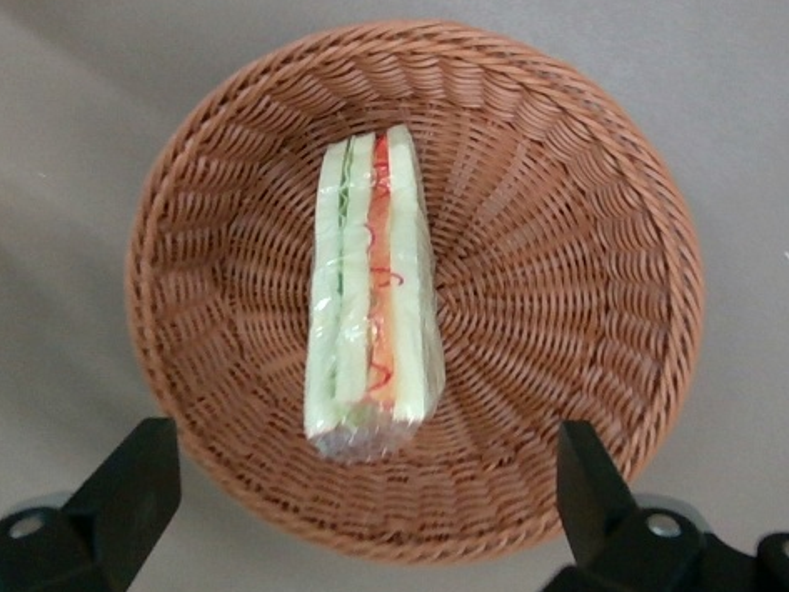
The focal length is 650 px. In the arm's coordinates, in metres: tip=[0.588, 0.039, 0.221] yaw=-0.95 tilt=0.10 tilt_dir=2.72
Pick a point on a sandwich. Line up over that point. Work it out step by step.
Sandwich: pixel (371, 294)
Spot straight below the gripper: (415, 282)
Error right in the image ≈ -0.019 m
Error up in the image ≈ -0.004 m
Image right, in the arm's axes = (cos(yaw), sin(yaw)) = (cos(-0.95), sin(-0.95)) = (0.582, -0.813)
Image up, in the arm's axes = (-sin(yaw), cos(yaw)) = (0.813, 0.582)
Move = error right · image right + error up · image up = -0.019 · (0.582, -0.813) + (-0.004) · (0.813, 0.582) = (-0.014, 0.013) m
New position = tip + move = (0.588, 0.039) + (-0.014, 0.013) = (0.574, 0.052) m
Distance to move = √((-0.014)² + 0.013²) = 0.019 m
Lined up before the move (within 0.02 m)? 0.019 < 0.02, so yes
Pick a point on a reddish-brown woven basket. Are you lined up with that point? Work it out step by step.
Reddish-brown woven basket: pixel (552, 232)
Spot straight below the gripper: (415, 282)
Error right in the image ≈ 0.068 m
Error up in the image ≈ 0.004 m
Image right, in the arm's axes = (cos(yaw), sin(yaw)) = (cos(-0.95), sin(-0.95)) = (0.582, -0.813)
Image up, in the arm's axes = (-sin(yaw), cos(yaw)) = (0.813, 0.582)
Move = error right · image right + error up · image up = 0.068 · (0.582, -0.813) + 0.004 · (0.813, 0.582) = (0.043, -0.053) m
New position = tip + move = (0.588, 0.039) + (0.043, -0.053) = (0.631, -0.014) m
Distance to move = √(0.043² + (-0.053)²) = 0.068 m
Lined up (within 0.02 m)? 0.068 ≥ 0.02, so no
